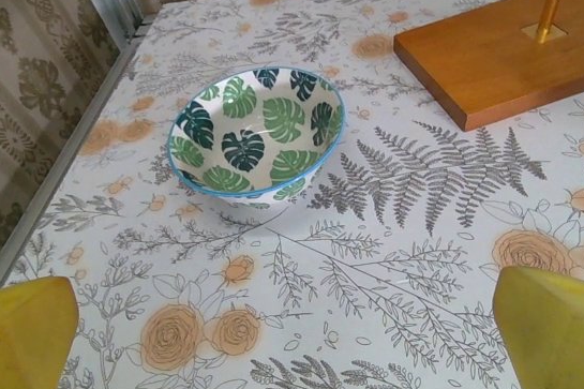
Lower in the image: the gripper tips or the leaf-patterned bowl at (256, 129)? the gripper tips
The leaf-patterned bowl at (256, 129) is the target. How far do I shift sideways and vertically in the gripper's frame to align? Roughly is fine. left: 0.02 meters; down: 0.07 meters
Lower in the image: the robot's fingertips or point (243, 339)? point (243, 339)
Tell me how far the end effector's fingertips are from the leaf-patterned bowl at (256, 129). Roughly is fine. 0.25 meters
